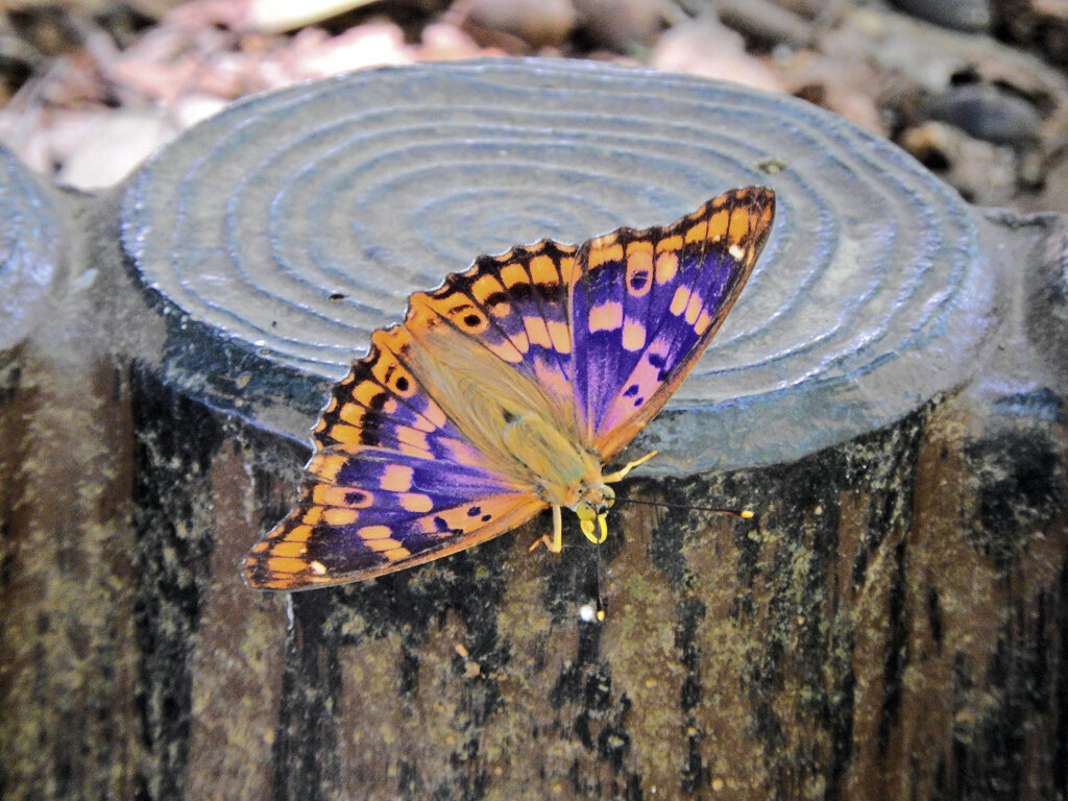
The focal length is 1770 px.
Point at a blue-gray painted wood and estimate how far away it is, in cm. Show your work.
Position in the image: (558, 169)
Opposite edges: (122, 208), (993, 277)
Size in the image = √((993 − 122)² + (277 − 208)²) = 874 px
Real size ≈ 9.9 cm
Depth = focal length × real size ÷ size in the image = 1770 × 9.9 ÷ 874 = 20.0 cm
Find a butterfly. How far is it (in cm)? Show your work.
Position in the image: (508, 396)
Opposite edges: (248, 580), (773, 204)
Size in the image = √((773 − 248)² + (580 − 204)²) = 646 px
Real size ≈ 6.4 cm
Depth = focal length × real size ÷ size in the image = 1770 × 6.4 ÷ 646 = 17.5 cm
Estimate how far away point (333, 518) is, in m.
0.168
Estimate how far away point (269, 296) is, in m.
0.188
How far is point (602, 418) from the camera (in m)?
0.177
